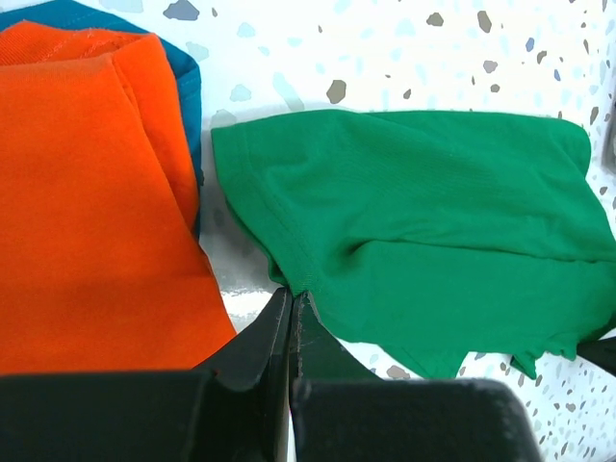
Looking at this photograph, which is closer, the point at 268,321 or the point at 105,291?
the point at 268,321

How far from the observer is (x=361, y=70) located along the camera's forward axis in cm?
27.4

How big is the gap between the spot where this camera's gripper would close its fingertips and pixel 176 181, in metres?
0.09

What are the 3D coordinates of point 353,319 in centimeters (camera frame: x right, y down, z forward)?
(2.9, 6.2, 27.6)

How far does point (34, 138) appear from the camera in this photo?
0.15m

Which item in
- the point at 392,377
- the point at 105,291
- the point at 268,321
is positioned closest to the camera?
the point at 268,321

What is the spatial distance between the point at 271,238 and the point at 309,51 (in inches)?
5.13

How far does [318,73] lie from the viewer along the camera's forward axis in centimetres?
25.7

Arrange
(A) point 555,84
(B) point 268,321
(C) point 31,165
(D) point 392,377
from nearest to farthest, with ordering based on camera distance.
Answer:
(B) point 268,321, (C) point 31,165, (D) point 392,377, (A) point 555,84

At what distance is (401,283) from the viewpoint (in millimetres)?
299

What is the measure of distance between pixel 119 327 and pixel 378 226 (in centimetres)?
17.9

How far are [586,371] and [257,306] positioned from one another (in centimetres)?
51.4

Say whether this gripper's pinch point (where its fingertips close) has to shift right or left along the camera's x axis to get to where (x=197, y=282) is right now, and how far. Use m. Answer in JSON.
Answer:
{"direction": "left", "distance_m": 0.051}

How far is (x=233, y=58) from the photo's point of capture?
8.96 inches

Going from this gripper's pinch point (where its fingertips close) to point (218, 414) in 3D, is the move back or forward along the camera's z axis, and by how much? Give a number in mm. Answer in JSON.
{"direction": "back", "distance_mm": 105}

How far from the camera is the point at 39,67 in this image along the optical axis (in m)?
0.14

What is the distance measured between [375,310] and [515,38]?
29.1cm

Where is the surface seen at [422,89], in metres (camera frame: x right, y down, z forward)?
(0.088, -0.118, 0.305)

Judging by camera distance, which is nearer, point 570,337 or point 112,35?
point 112,35

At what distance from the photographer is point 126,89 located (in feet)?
0.52

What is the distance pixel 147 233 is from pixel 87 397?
6.06 inches

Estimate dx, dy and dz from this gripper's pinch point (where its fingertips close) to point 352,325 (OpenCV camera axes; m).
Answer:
(0.037, 0.043, 0.129)

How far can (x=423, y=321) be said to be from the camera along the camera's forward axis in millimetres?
317

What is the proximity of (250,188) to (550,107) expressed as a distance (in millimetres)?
354

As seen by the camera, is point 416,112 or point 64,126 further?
point 416,112

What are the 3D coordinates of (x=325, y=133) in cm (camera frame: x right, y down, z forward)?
(0.7, -6.5, 24.4)

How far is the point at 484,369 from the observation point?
0.40 metres
